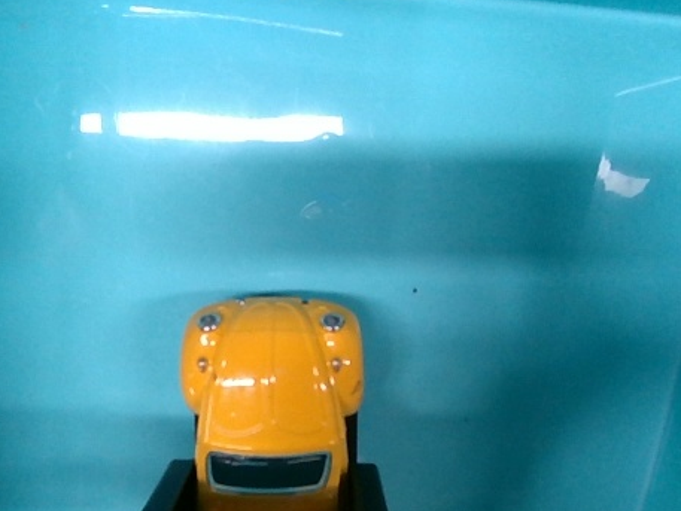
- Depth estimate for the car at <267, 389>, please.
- It's 13.5 centimetres away.
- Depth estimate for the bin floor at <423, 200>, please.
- It's 17.5 centimetres away.
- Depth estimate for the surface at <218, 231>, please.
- It's 17.5 centimetres away.
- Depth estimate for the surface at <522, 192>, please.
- It's 17.6 centimetres away.
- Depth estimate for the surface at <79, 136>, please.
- It's 17.0 centimetres away.
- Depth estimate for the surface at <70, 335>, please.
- It's 17.8 centimetres away.
